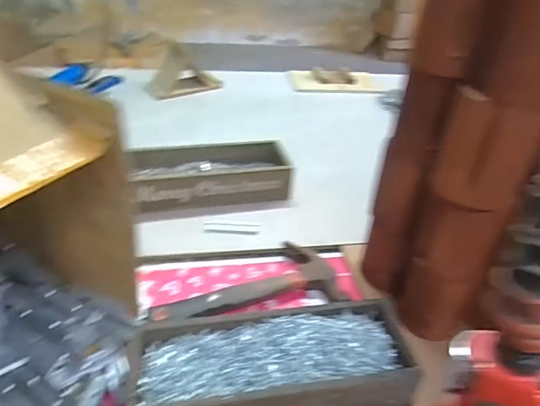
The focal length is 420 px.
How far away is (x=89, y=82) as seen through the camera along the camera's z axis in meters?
1.070

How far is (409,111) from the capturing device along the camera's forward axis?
0.470m

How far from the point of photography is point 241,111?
3.405ft

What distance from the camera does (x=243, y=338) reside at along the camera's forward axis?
449 mm

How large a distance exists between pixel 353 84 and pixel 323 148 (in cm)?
42.0

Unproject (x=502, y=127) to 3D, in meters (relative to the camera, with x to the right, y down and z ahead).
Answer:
(0.217, -0.071, 0.394)

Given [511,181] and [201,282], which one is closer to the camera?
[511,181]

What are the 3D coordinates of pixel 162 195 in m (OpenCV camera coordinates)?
(-0.169, -0.011, 0.661)

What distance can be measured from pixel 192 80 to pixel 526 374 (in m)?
1.080

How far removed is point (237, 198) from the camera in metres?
0.697

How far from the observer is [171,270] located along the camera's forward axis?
0.585 meters

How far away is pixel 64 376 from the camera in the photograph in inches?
16.73

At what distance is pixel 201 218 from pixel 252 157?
15.5cm

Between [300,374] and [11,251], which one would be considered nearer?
[300,374]

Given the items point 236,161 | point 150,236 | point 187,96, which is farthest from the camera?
point 187,96

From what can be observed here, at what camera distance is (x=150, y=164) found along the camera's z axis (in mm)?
717

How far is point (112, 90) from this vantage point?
1031 mm

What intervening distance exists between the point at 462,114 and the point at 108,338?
44.3 centimetres

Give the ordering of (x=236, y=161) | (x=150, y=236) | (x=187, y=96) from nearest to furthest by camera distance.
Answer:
(x=150, y=236)
(x=236, y=161)
(x=187, y=96)

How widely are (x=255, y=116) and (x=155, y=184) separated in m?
0.434

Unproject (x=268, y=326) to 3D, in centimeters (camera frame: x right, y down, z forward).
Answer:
(-0.2, 13.3, 45.6)

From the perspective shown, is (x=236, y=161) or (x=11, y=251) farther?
(x=236, y=161)

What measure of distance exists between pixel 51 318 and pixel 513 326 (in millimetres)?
474
